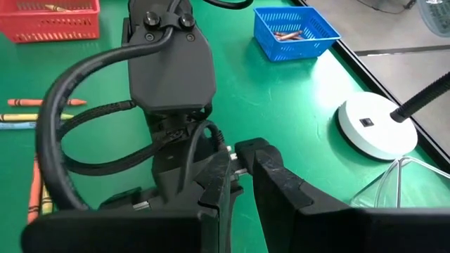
(1) In a straight line, is the yellow crayon near column 30, row 117 more than 72 centimetres from where the gripper's fingertips are?
A: No
B: Yes
Solution: A
(2) Left or right: which lateral move takes the gripper toward the orange crayon near column 75, row 102?
A: left
B: right
Solution: A
